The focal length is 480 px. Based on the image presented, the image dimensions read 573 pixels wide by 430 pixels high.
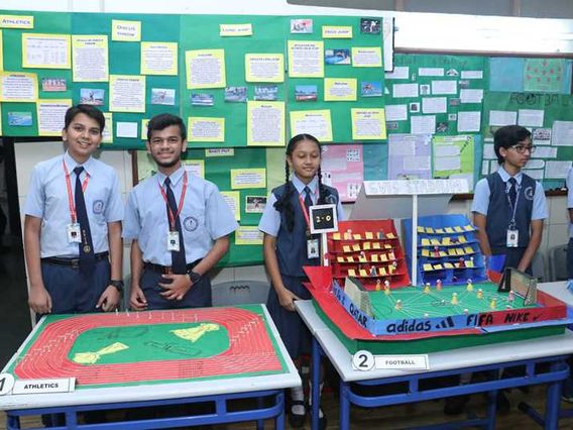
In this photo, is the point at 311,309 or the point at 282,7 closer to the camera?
the point at 311,309

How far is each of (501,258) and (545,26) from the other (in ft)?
6.64

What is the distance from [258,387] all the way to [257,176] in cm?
175

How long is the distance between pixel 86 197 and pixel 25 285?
351 centimetres

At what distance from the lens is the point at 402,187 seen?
207 centimetres

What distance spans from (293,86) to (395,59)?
2.45 ft

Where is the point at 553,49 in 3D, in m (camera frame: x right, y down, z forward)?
(1.88, -1.16, 3.42)

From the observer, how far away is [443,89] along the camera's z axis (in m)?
3.23

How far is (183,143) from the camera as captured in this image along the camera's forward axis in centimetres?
232

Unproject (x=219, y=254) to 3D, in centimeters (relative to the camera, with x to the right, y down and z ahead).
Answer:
(-33, 20, 236)

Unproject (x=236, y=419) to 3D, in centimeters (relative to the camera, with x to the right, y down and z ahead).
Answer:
(-15, 62, 147)

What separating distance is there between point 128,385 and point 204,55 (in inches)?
77.0

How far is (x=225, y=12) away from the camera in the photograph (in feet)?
9.55

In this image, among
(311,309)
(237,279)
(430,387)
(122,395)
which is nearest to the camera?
(122,395)

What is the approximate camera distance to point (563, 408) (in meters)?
2.70

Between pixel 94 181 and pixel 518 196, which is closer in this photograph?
pixel 94 181

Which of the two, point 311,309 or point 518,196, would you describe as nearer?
point 311,309

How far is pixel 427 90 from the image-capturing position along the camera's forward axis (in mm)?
3201

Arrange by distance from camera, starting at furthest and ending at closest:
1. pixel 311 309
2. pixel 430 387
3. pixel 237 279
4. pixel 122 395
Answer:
pixel 237 279 → pixel 430 387 → pixel 311 309 → pixel 122 395

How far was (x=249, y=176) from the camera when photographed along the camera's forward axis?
2.99 metres

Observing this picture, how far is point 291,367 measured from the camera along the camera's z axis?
5.06ft

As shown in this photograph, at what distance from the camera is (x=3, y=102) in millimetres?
2608

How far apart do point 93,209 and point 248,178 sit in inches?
40.3
